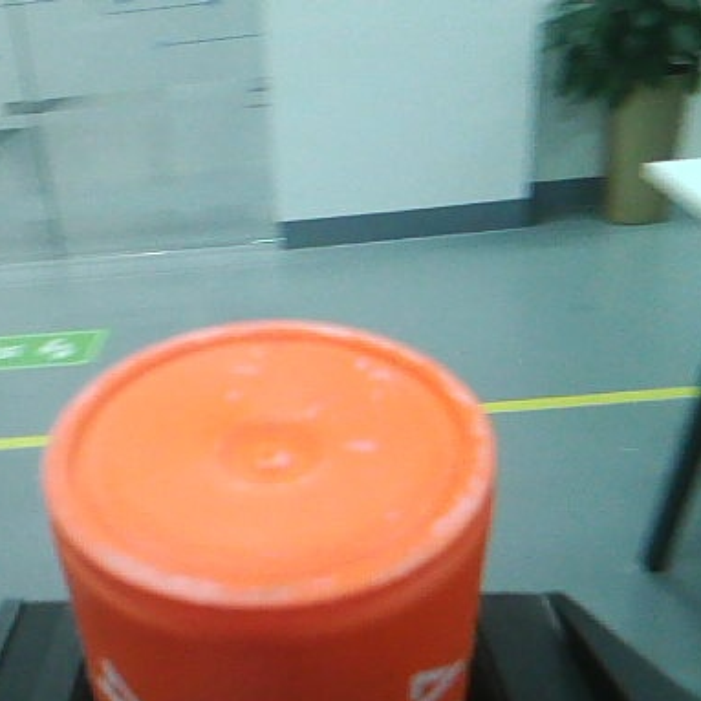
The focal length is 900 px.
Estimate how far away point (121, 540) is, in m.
0.078
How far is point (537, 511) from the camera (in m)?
1.880
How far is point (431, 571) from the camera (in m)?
0.076
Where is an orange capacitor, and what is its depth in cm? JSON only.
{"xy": [269, 551], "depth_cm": 7.6}
